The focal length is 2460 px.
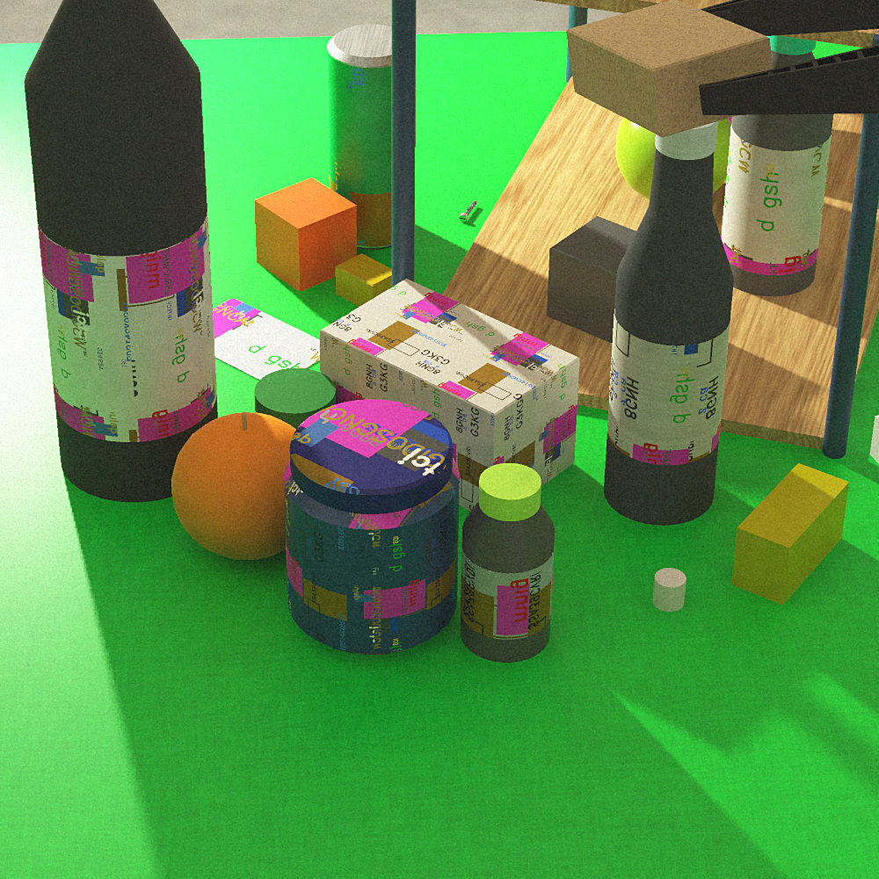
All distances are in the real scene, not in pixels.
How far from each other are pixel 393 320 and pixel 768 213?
0.840ft

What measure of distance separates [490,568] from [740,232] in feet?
1.229

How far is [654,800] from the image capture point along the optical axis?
1.148m

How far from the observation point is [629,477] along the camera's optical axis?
51.58 inches

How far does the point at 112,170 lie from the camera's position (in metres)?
1.214

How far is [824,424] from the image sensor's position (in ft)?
4.544

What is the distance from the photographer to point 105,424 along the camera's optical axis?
1.304 m

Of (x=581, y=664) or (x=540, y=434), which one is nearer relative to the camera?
(x=581, y=664)

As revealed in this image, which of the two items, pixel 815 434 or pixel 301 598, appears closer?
pixel 301 598

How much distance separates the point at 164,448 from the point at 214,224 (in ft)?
0.966

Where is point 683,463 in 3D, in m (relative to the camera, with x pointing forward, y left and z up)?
(1.298, -0.129, -0.013)

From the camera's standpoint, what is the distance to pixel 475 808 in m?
1.142

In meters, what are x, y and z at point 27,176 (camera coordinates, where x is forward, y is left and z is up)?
(1.623, 0.271, 0.173)

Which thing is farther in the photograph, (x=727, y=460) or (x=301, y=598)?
(x=727, y=460)

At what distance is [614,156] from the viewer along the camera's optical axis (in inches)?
64.44

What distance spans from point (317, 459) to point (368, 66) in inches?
14.41

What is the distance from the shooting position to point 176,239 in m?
1.252
